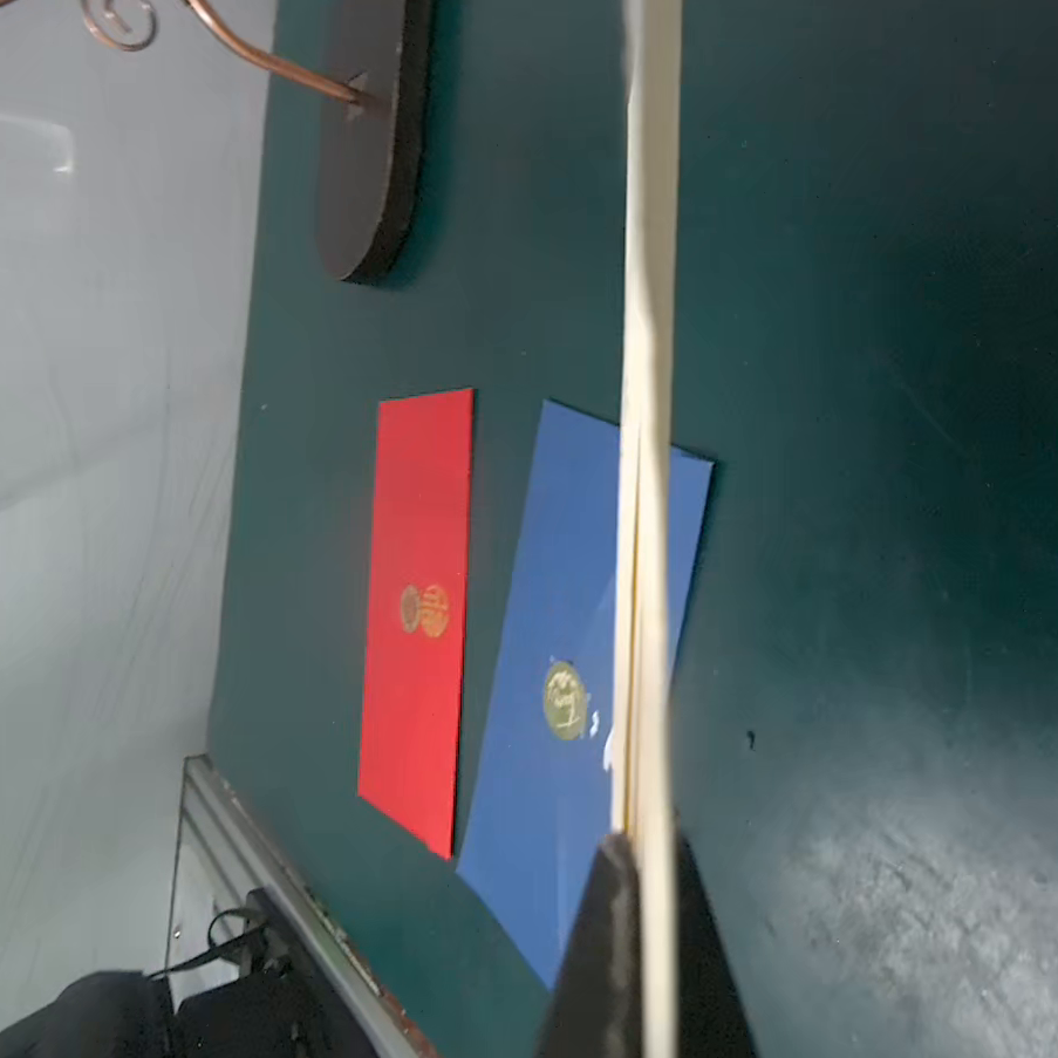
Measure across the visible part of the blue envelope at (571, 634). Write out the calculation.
Actual span ≈ 21.6 cm
Opposite edges: (515, 943), (610, 424)
Span in pixels = sqrt((610 - 515)^2 + (943 - 424)^2) = 528 px
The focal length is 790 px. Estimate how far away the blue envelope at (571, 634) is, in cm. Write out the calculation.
Distance = focal length * actual span / span in pixels = 790 * 21.6 / 528 = 32.3 cm
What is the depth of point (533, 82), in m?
0.392
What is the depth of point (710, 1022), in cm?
6.9
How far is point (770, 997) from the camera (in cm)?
24.8
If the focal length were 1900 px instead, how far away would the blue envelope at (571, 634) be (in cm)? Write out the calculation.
Distance = focal length * actual span / span in pixels = 1900 * 21.6 / 528 = 77.7 cm
